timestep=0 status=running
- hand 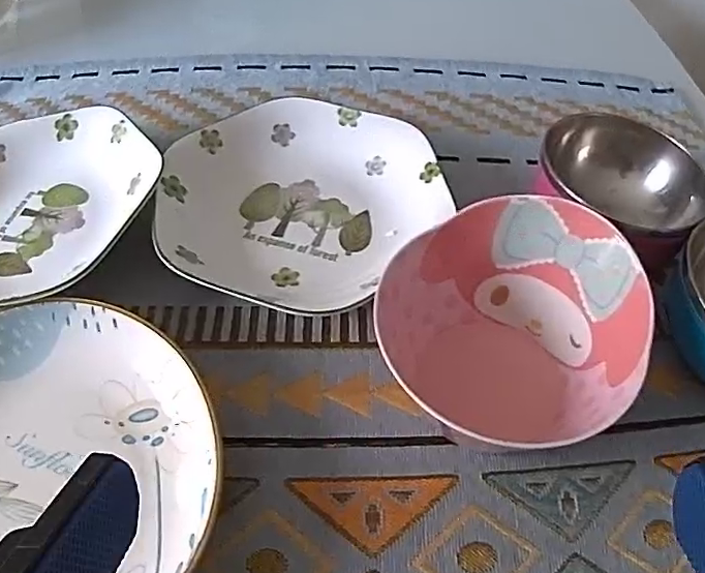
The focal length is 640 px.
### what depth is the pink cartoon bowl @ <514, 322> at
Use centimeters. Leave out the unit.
36.3

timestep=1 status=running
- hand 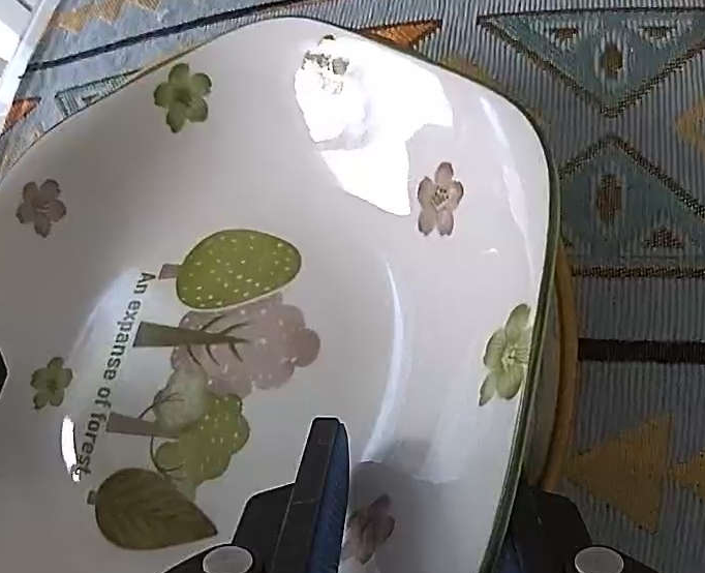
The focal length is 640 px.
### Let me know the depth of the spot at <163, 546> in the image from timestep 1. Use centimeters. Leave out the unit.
14.3

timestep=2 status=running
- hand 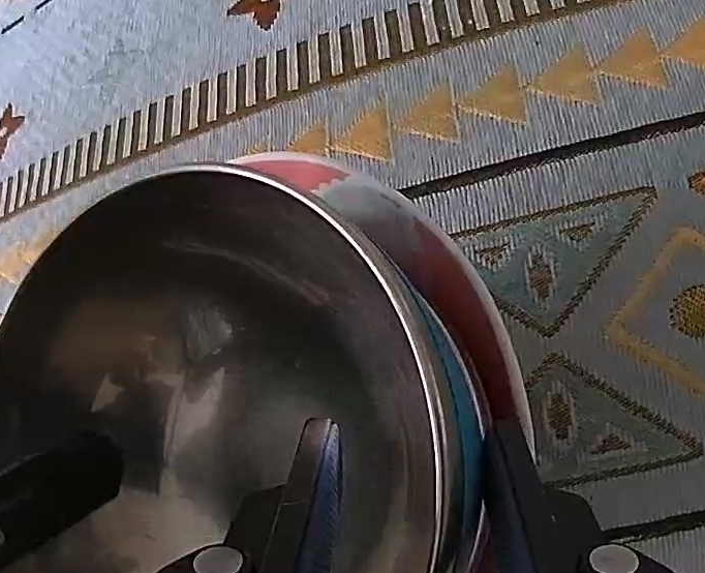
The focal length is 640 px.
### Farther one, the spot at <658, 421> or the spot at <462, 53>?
spot at <462, 53>

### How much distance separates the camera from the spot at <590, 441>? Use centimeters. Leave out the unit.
18.6

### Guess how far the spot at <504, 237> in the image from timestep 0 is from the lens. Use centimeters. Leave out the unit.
34.4

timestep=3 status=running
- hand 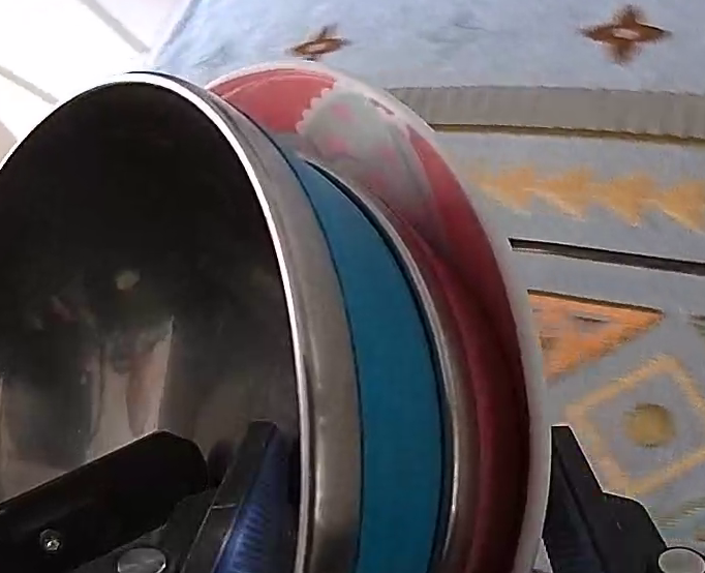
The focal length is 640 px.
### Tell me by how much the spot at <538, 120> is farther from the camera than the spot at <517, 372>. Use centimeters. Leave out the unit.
20.0

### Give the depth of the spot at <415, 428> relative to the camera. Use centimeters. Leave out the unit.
8.4

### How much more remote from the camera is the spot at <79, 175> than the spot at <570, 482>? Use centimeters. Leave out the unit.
3.1

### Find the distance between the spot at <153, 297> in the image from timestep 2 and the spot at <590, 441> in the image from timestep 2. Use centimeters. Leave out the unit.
13.6

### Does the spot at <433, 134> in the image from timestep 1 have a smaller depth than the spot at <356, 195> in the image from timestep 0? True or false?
True

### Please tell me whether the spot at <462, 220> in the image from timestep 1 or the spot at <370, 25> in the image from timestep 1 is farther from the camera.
spot at <370, 25> in the image from timestep 1

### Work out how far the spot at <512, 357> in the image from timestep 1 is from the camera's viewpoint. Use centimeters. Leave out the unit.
10.2

